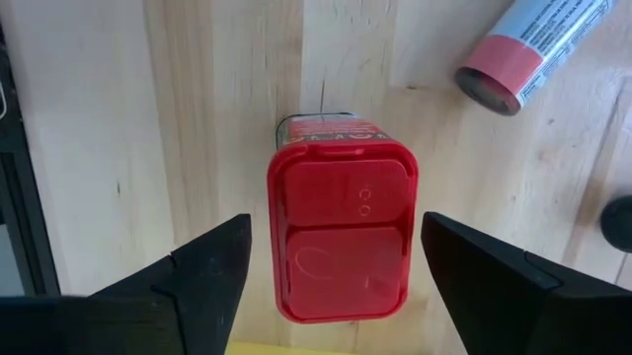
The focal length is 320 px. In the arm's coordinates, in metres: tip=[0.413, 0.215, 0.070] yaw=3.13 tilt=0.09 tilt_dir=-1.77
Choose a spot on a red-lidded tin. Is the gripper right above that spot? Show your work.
Red-lidded tin: pixel (340, 237)
Where the gripper would land: (344, 228)
Offset right in the image ~ -0.002 m
Offset up in the image ~ 0.001 m
Image right, in the arm's axes = (cos(yaw), sin(yaw)) = (cos(3.13), sin(3.13)) = (-1.000, 0.012)
Image up, in the arm's axes = (-sin(yaw), cos(yaw)) = (-0.012, -1.000)
Move = offset right * image right + offset up * image up = -0.002 * (-1.000, 0.012) + 0.001 * (-0.012, -1.000) = (0.002, -0.001) m
Target = tip + move = (0.413, 0.215) + (0.002, -0.001) = (0.415, 0.214) m
Distance to move = sqrt(0.002**2 + (-0.001)**2) = 0.002 m
Lined up (within 0.02 m)? 0.002 < 0.02, so yes
